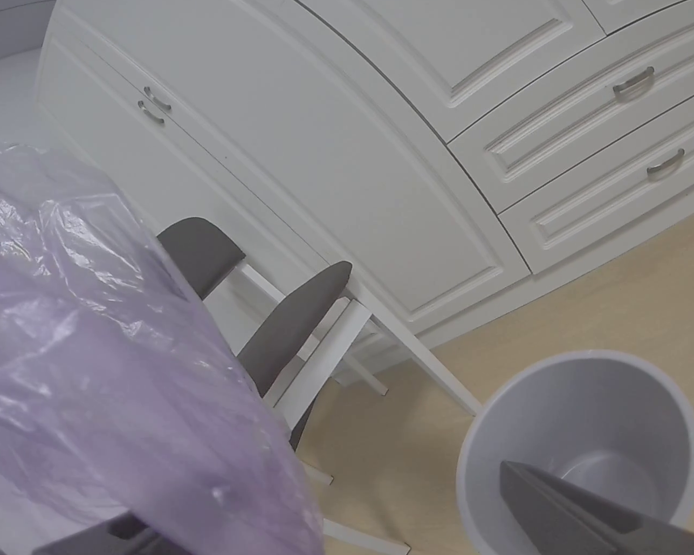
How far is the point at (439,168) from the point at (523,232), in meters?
Just about 0.233 meters.

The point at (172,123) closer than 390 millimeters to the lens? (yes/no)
No.

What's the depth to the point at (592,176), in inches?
The point at (592,176) sits about 17.5 inches away.

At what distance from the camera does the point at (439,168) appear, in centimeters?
Approximately 55.0 centimeters.

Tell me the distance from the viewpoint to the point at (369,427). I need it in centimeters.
The camera is 76.1 centimeters from the point at (369,427).

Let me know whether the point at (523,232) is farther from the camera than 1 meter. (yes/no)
No.

